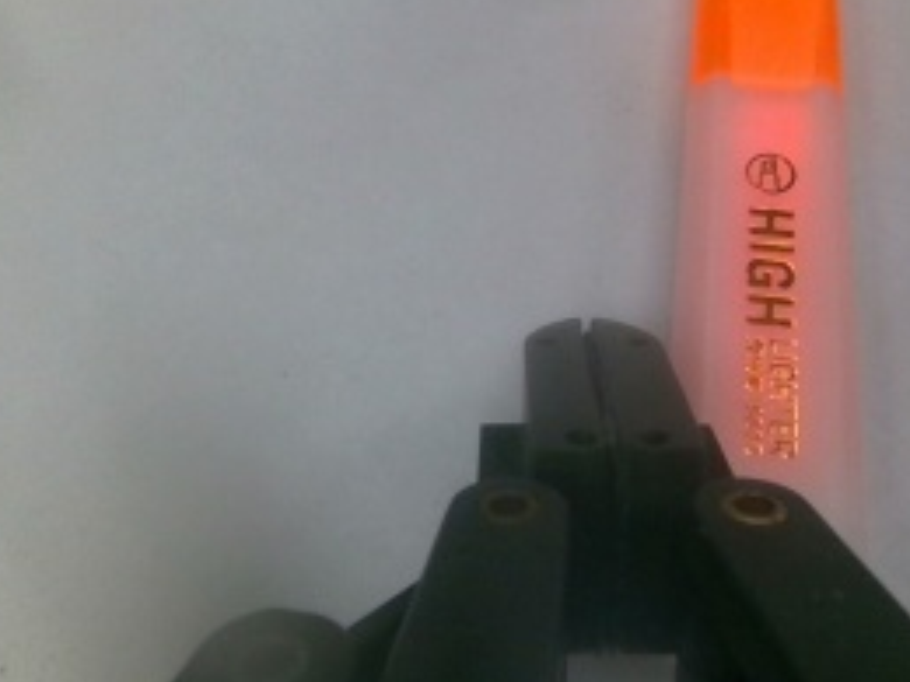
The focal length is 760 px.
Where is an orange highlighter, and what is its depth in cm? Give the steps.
Pixel: (761, 327)
Opposite edges: (679, 232), (847, 226)
Span in pixels = √((847 − 679)² + (232 − 226)²) = 168 px
True span ≈ 2.4 cm
Distance from the camera = focal length × true span / span in pixels = 760 × 2.4 / 168 = 10.9 cm
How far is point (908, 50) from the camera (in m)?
0.134
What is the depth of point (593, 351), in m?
0.093
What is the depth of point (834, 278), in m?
0.105
